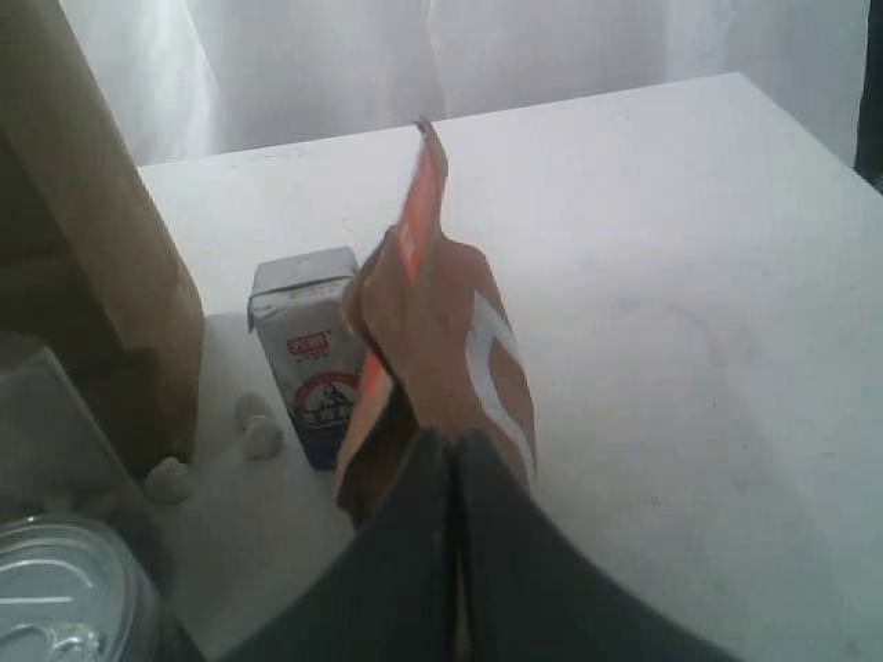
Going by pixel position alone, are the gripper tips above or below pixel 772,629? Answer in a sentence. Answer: The gripper tips appear above pixel 772,629 in the image.
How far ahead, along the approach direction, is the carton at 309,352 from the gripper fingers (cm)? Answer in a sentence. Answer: Counting only the direction the gripper points, the carton at 309,352 is ahead of the jaw tips by 17.5cm.
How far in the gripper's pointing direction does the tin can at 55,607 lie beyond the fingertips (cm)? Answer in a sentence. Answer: The axial distance from the jaws to the tin can at 55,607 is 3.4cm.
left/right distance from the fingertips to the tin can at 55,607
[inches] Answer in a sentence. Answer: Centering the tool tip on the tin can at 55,607 calls for a sideways translation of 3.8in left.
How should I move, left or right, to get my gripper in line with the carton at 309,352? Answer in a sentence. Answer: To center on the carton at 309,352, the arm must translate left.
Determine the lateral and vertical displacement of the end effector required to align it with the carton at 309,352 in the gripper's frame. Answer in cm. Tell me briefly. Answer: Go 5.8cm left and 5.3cm down.
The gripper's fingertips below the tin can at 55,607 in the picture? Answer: No.
